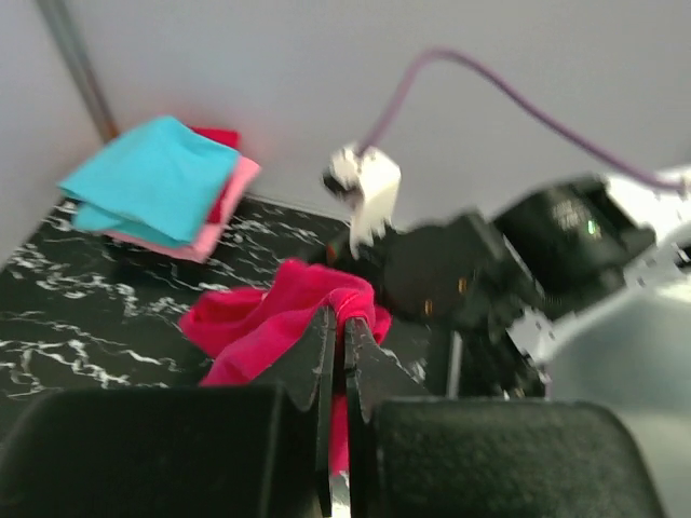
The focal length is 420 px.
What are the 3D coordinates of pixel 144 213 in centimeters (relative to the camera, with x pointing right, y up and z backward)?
(-30.6, 7.5, -63.1)

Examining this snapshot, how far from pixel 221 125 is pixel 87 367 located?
46.0 centimetres

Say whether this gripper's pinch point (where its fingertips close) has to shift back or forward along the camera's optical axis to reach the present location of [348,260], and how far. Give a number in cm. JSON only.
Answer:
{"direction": "forward", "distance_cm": 16.2}

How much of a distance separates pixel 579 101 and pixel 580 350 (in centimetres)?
39.3

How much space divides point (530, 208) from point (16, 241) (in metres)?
0.797

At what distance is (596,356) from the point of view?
2.208ft

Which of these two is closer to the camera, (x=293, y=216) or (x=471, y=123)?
(x=471, y=123)

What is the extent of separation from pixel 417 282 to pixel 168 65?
65.1cm

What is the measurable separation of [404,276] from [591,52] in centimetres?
49.2

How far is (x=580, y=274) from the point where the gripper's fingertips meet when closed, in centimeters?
18.7

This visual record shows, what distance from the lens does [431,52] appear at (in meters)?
0.574

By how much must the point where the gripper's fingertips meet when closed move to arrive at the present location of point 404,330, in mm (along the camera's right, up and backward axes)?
(95, -91, -537)

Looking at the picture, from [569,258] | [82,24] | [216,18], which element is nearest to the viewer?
[569,258]

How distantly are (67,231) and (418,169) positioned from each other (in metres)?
0.628

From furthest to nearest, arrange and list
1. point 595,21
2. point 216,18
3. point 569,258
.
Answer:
1. point 216,18
2. point 595,21
3. point 569,258

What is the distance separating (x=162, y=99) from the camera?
2.467 feet

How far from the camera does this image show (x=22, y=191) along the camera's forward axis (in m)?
0.684

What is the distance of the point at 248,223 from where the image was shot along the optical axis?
78.0 cm

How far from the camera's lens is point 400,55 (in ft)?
1.969

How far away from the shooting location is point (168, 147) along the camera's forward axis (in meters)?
0.678

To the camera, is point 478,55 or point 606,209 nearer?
point 606,209

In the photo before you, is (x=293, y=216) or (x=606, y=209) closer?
(x=606, y=209)

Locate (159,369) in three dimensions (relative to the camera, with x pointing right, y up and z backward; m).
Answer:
(-0.274, -0.156, -0.611)

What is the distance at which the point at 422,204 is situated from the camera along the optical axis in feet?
2.693

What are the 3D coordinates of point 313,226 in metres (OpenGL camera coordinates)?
(-0.063, 0.069, -0.793)

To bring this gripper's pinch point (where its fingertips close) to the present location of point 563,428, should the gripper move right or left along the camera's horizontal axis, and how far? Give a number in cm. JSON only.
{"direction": "right", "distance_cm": 1.8}

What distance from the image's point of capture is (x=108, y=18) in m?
0.646
